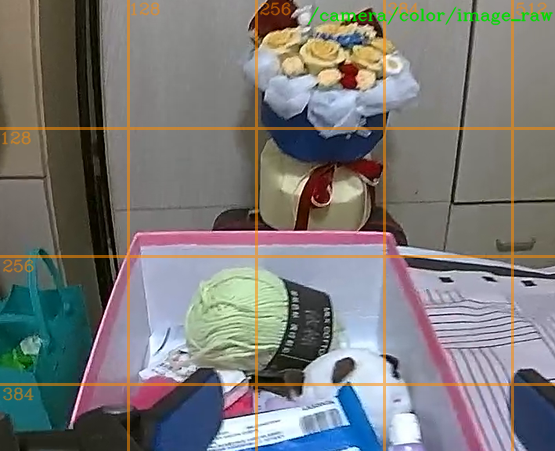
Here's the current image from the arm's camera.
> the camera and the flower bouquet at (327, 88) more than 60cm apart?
yep
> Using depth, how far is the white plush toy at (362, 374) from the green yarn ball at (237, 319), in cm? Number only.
9.4
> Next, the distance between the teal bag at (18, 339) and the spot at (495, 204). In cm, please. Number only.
106.3
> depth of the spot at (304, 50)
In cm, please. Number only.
84.1
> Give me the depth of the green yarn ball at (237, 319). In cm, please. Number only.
40.3
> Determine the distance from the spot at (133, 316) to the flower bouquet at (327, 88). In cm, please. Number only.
50.6
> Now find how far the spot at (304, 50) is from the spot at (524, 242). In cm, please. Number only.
77.5
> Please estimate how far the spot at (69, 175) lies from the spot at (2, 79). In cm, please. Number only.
28.7
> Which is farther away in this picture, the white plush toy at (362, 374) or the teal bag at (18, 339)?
teal bag
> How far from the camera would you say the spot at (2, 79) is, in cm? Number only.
114.7
